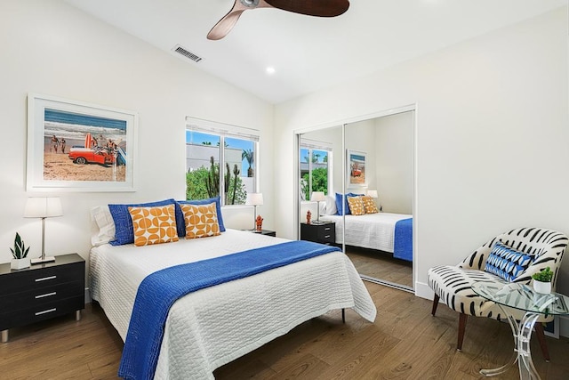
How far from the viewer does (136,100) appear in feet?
11.4

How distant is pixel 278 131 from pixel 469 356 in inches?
157

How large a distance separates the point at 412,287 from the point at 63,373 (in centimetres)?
334

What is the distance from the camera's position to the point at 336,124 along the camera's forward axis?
163 inches

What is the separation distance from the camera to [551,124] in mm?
2457

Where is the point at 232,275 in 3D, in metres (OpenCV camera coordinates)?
(-0.34, 0.56, 1.87)

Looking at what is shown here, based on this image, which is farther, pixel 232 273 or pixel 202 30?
pixel 202 30

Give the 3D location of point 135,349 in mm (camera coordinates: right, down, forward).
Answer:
(-868, 927, 1673)

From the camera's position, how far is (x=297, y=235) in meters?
4.78

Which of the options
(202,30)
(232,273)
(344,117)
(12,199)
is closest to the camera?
(232,273)

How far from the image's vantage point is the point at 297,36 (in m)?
3.14

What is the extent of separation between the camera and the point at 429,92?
3.19 metres

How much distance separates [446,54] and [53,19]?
161 inches

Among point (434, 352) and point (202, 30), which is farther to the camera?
point (202, 30)

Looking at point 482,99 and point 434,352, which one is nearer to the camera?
point 434,352

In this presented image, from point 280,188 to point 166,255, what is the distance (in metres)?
2.79

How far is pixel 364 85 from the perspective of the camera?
3809mm

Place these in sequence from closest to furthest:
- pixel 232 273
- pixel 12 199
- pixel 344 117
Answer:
1. pixel 232 273
2. pixel 12 199
3. pixel 344 117

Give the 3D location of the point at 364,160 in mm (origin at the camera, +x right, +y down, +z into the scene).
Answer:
(1093, -403, 3943)

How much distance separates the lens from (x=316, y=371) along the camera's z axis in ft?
6.39

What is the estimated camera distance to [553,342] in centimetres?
233

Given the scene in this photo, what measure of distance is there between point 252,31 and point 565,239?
3.42 metres

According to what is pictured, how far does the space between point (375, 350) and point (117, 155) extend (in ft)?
10.8
